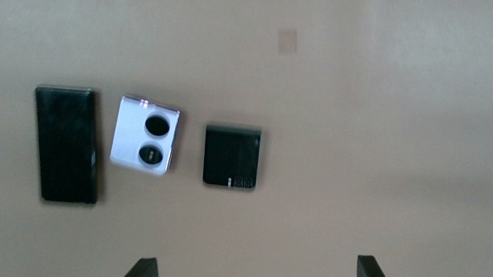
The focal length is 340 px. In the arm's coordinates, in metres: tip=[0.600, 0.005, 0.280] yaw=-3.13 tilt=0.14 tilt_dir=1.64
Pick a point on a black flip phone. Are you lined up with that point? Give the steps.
Black flip phone: pixel (66, 123)
Where the gripper would land: (270, 133)
Gap right in the image ≈ -0.262 m
Gap up in the image ≈ 0.022 m
Image right, in the arm's axes = (cos(yaw), sin(yaw)) = (cos(-3.13), sin(-3.13)) = (-1.000, -0.012)
Image up, in the arm's axes = (-sin(yaw), cos(yaw)) = (0.012, -1.000)
Move = gap right × image right + gap up × image up = -0.262 × (-1.000, -0.012) + 0.022 × (0.012, -1.000) = (0.262, -0.019) m
New position = tip + move = (0.600, 0.005) + (0.262, -0.019) = (0.862, -0.014) m
Distance to move = √(0.262² + (-0.019)²) = 0.263 m
Lined up (within 0.02 m)? 0.263 ≥ 0.02, so no
